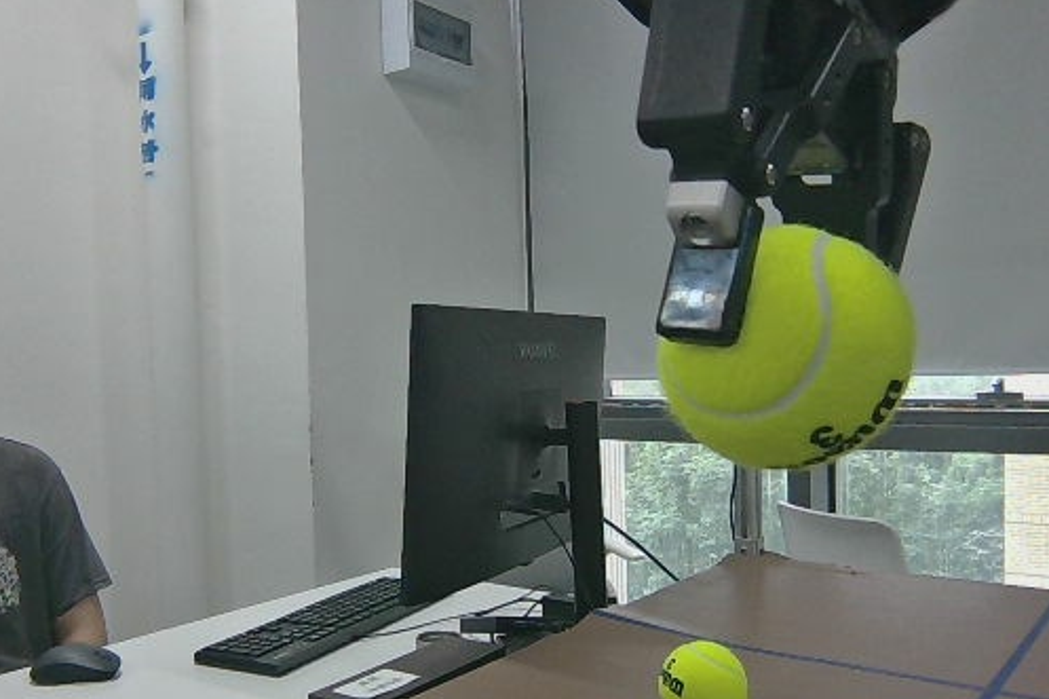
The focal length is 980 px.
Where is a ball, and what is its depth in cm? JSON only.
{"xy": [815, 374], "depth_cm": 25.1}
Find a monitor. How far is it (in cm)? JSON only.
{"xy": [505, 381], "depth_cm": 116.5}
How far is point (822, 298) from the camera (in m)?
0.253
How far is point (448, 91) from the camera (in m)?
2.851
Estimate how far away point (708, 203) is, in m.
0.246
